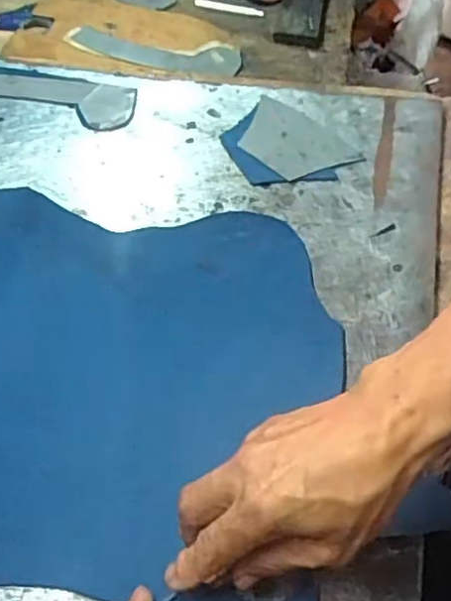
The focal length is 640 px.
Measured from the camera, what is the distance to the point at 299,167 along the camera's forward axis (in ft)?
1.930

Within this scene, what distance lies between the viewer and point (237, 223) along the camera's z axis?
1.826ft

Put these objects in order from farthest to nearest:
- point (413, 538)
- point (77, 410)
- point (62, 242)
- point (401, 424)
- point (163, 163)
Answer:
point (163, 163) > point (62, 242) > point (77, 410) > point (413, 538) > point (401, 424)

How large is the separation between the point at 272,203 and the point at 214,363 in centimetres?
16.1

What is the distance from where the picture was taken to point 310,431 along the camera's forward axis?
356 millimetres

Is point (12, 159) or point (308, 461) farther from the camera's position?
point (12, 159)

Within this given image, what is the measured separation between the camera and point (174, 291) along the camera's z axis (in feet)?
1.714

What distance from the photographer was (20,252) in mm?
521

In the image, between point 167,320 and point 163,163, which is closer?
point 167,320

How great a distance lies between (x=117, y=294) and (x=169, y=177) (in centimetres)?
13.8

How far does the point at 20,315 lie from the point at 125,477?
0.149 m

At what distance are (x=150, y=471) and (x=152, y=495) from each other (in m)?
0.016

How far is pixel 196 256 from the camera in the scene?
1.763ft

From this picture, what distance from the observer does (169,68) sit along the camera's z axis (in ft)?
2.294

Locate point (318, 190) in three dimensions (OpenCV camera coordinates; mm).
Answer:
(82, -98, 577)

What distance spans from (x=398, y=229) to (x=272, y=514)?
29.2cm

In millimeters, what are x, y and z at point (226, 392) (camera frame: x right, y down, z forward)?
(0, 66, 482)

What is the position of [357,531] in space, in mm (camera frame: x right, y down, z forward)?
(64, 114, 342)

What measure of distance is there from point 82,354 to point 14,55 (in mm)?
423

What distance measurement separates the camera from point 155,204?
571 mm

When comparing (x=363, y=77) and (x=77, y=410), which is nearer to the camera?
(x=77, y=410)

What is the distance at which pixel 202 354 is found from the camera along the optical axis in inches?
19.57

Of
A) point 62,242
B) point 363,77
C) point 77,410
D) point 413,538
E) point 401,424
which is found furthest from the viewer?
point 363,77
